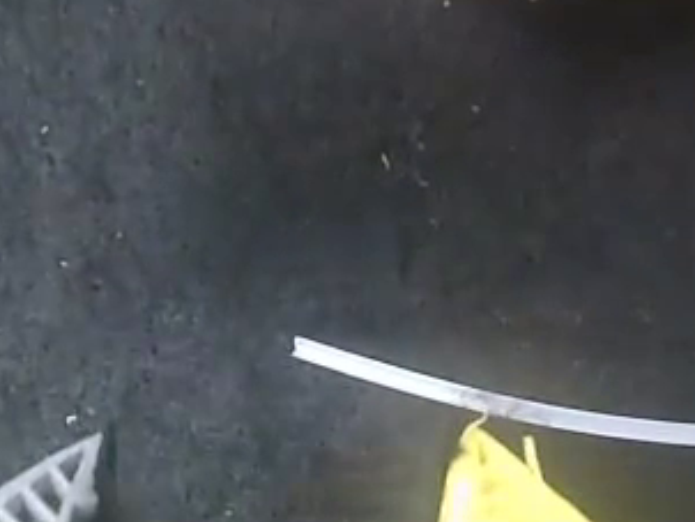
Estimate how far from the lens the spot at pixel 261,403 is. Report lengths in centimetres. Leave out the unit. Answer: 15.8
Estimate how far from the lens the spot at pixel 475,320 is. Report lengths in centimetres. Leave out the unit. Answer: 15.7
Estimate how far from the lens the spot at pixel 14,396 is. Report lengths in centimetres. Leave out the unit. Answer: 15.4
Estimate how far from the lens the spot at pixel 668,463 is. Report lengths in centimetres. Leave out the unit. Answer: 16.5
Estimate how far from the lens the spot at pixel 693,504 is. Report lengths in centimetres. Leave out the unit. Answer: 16.7
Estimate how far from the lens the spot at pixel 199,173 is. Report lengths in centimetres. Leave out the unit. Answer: 14.9
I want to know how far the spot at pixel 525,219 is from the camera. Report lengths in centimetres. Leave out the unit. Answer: 15.5
